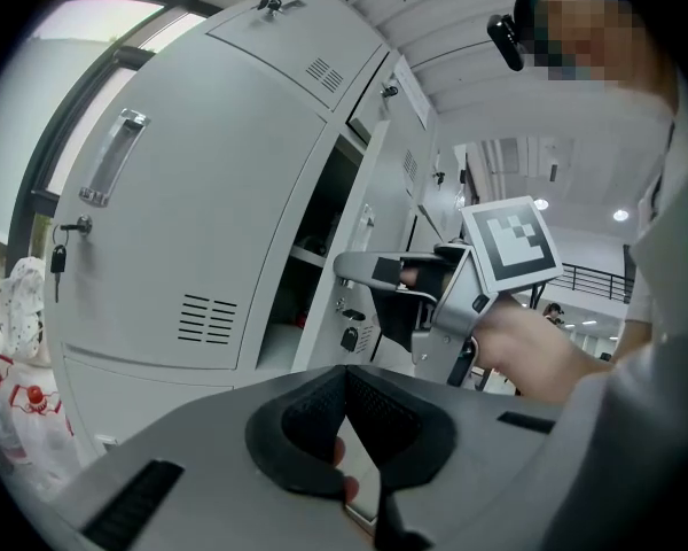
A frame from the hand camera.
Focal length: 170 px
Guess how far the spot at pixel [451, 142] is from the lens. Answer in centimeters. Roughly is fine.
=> 122 centimeters.
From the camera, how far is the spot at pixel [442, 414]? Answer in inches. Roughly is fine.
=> 2 inches.
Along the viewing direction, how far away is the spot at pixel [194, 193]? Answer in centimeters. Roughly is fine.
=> 15 centimeters.
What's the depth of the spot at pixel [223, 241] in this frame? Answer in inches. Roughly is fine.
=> 7 inches.
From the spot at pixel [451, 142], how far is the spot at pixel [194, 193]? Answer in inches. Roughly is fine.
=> 77 inches.
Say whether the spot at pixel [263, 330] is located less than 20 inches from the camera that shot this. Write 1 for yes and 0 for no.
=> 1
